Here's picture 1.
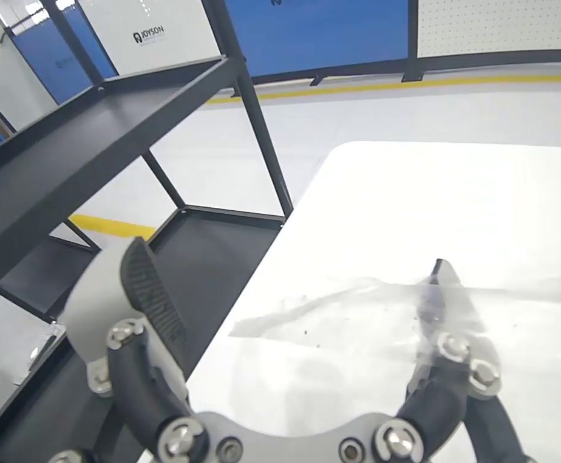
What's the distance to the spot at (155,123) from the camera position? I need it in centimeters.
33.6 centimetres
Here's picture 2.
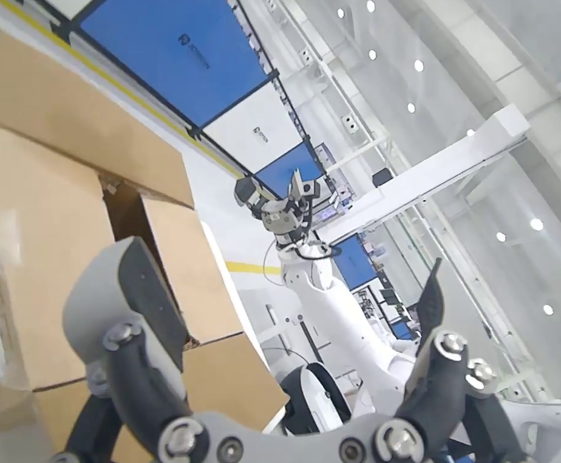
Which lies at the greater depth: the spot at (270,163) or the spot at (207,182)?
the spot at (270,163)
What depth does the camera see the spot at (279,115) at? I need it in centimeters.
382.5 centimetres
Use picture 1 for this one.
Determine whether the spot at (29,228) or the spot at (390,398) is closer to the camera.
the spot at (390,398)
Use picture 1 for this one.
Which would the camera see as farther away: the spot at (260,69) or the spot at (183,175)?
the spot at (260,69)
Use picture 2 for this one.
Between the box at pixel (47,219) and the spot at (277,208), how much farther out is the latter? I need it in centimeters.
28.6 centimetres
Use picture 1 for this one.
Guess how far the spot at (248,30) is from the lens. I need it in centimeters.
224.5 centimetres
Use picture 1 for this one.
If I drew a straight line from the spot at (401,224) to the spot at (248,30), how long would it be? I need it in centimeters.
251.5 centimetres
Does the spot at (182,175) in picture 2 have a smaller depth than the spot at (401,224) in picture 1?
no
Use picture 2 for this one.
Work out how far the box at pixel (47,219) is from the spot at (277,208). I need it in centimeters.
35.1 centimetres
